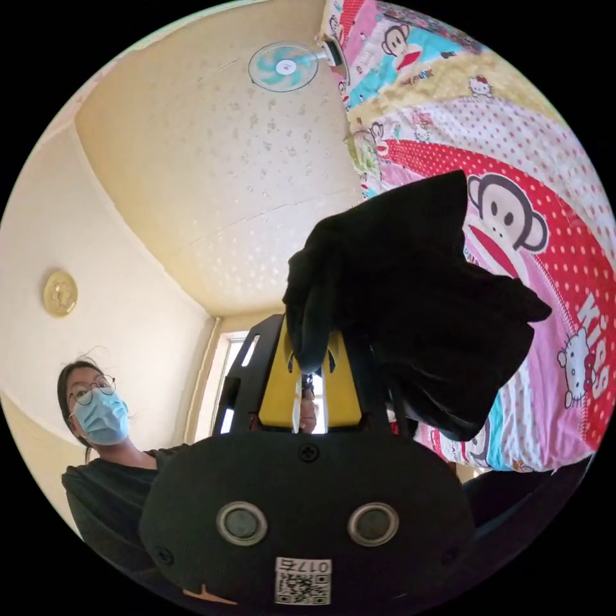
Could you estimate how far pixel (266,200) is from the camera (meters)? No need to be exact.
1.33 meters
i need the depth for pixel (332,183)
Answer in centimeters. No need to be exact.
119 centimeters
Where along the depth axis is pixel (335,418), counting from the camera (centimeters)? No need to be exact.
6 centimeters
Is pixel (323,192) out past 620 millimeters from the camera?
yep
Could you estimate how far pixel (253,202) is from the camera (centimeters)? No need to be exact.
135 centimeters
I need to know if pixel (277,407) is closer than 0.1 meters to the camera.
yep
